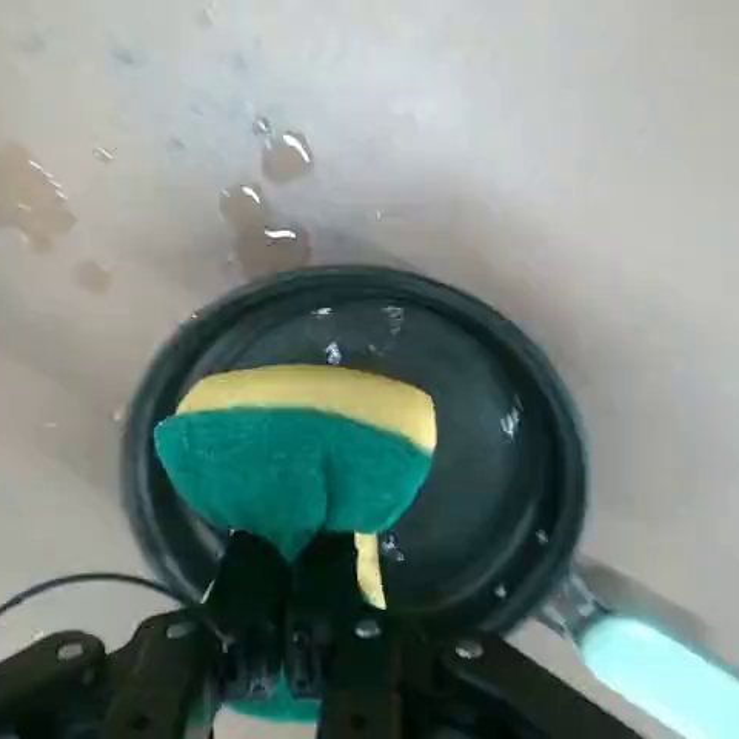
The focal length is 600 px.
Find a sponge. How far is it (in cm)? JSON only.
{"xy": [287, 453], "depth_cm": 13.8}
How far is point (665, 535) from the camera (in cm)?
23.1
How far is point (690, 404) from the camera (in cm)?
21.4
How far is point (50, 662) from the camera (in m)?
0.095
